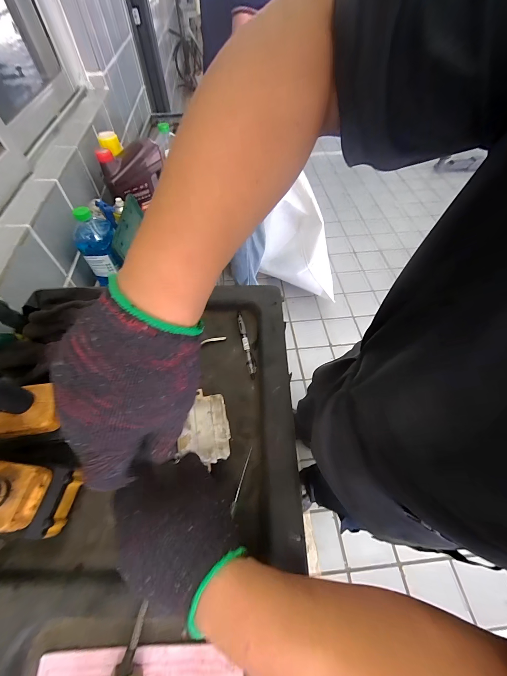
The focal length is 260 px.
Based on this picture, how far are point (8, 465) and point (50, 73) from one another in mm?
1535

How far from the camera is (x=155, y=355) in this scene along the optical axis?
151 mm

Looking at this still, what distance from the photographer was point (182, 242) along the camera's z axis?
0.566 ft

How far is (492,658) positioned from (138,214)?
1.095 meters

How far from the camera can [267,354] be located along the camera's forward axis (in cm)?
43.6

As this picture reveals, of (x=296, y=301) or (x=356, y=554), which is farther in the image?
(x=296, y=301)

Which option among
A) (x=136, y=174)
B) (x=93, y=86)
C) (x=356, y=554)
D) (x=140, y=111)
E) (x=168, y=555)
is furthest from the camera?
(x=140, y=111)

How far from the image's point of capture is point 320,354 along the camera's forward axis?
5.121 feet

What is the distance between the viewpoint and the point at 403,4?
0.151m

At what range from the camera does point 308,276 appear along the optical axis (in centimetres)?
169.9

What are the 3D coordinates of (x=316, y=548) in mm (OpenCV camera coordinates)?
(259, 862, 1041)

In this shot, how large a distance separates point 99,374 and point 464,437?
26.7 cm

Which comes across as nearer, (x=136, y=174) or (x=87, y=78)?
(x=136, y=174)

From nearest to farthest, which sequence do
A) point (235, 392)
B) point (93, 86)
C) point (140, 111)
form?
point (235, 392), point (93, 86), point (140, 111)

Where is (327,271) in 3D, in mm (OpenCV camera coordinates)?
(465, -412, 1670)

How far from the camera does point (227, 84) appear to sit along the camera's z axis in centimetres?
16.6

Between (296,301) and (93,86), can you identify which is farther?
(296,301)

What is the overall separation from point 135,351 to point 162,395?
32 mm

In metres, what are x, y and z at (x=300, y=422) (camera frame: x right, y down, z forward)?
(0.186, 0.332, 1.009)

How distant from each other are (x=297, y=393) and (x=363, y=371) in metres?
1.136

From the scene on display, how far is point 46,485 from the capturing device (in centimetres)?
29.0

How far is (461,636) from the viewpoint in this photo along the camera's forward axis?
0.183 meters

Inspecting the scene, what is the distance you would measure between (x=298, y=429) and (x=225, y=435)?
2.367 feet
